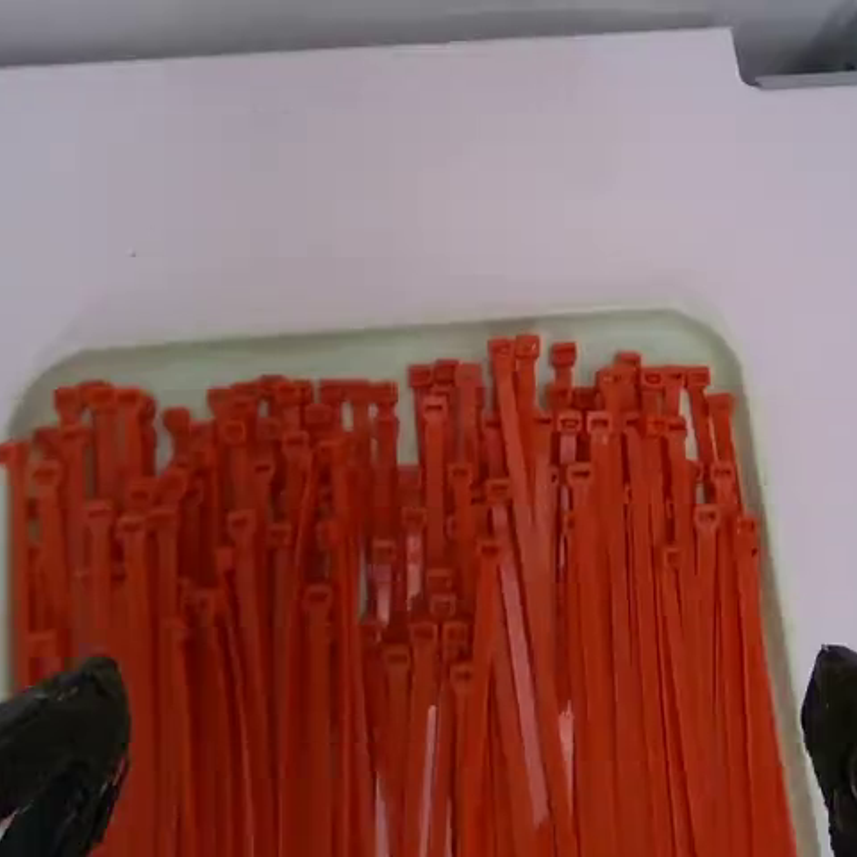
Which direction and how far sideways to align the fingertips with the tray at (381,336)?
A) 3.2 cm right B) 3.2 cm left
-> B
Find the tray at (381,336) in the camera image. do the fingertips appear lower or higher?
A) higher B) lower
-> B
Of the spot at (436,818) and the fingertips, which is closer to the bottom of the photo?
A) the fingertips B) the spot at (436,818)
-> B
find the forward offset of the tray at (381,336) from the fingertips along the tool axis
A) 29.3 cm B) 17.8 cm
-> B
